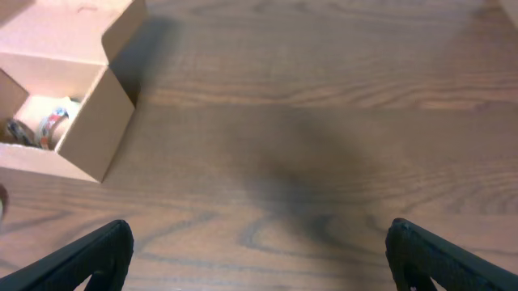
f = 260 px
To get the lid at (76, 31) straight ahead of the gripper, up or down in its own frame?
up
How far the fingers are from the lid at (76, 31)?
17.1 inches
